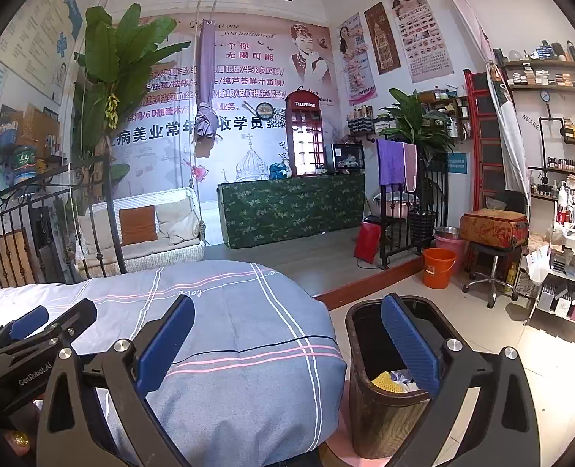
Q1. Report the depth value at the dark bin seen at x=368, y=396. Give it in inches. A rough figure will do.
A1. 10 in.

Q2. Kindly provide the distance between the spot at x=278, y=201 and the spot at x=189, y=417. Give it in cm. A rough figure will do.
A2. 248 cm.

